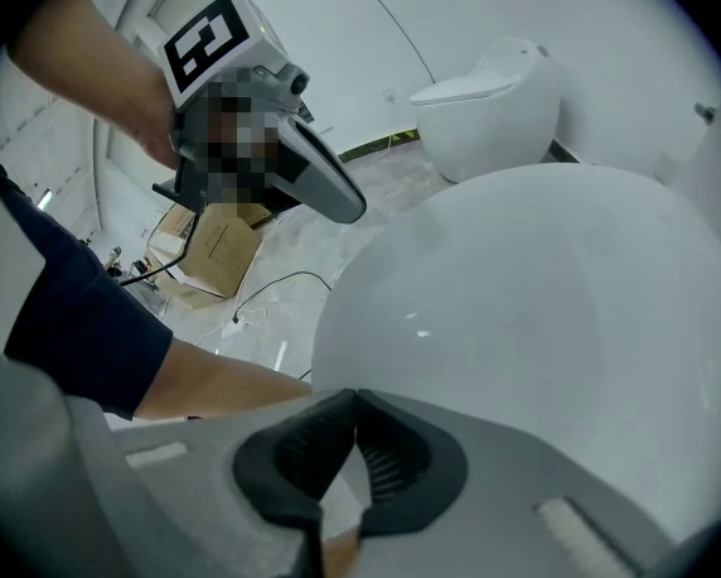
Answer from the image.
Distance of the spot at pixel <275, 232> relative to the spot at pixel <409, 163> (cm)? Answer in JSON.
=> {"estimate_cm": 113.9}
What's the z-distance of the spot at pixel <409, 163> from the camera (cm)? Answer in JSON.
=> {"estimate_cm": 115.2}
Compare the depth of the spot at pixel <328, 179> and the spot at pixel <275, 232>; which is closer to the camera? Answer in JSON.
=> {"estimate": "spot at pixel <328, 179>"}
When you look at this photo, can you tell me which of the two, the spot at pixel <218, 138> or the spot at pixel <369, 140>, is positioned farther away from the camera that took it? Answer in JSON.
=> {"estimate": "spot at pixel <369, 140>"}
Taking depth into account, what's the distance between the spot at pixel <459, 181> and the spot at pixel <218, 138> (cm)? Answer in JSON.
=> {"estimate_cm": 103.5}
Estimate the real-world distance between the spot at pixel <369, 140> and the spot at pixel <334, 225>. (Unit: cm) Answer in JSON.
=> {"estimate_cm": 97.8}
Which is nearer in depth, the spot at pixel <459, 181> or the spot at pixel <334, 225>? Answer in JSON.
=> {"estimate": "spot at pixel <459, 181>"}
